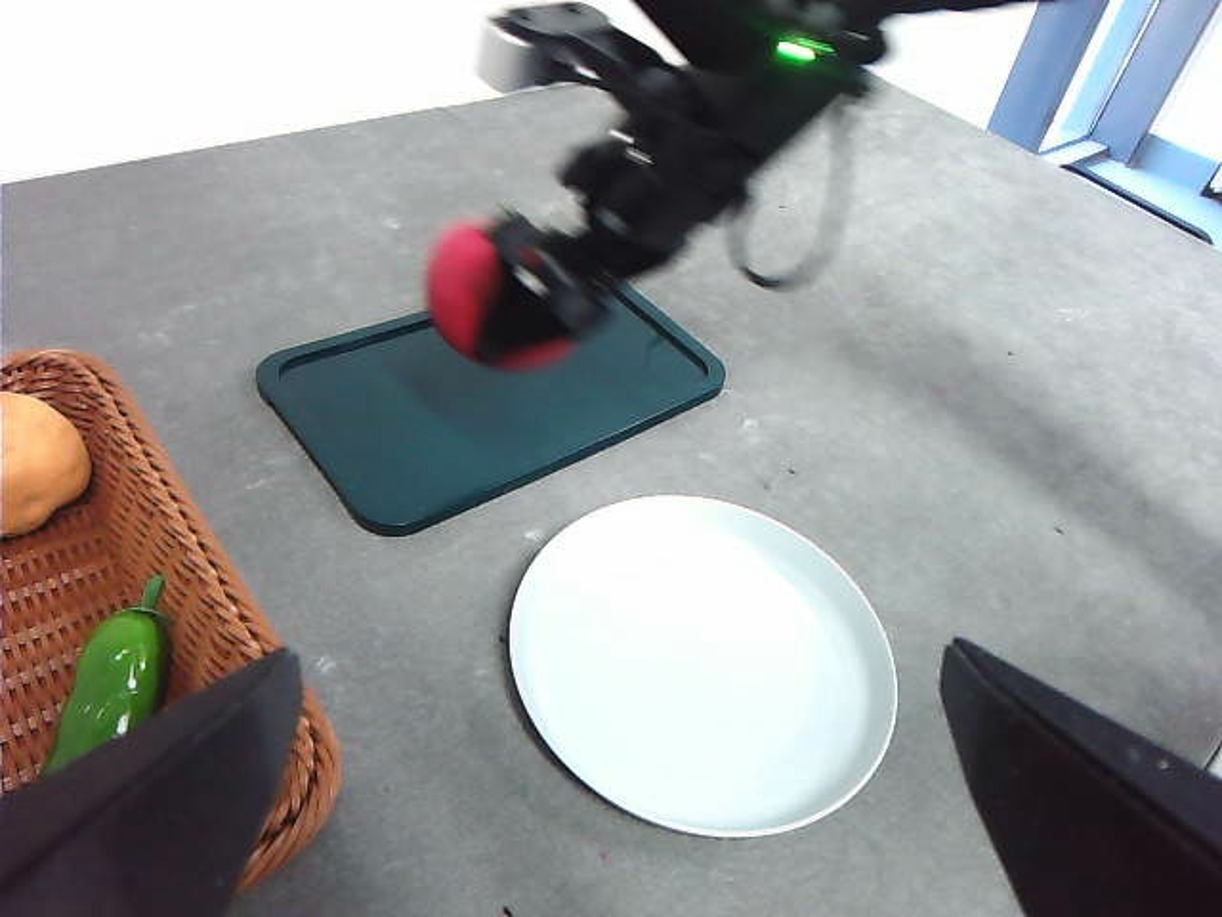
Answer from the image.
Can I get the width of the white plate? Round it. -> roughly 19 cm
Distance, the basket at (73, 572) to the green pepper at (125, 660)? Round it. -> roughly 9 cm
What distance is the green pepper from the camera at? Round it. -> roughly 34 cm
